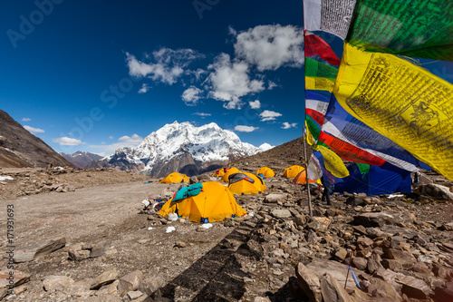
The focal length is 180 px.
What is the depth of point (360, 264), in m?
3.76
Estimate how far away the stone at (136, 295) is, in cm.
349.3
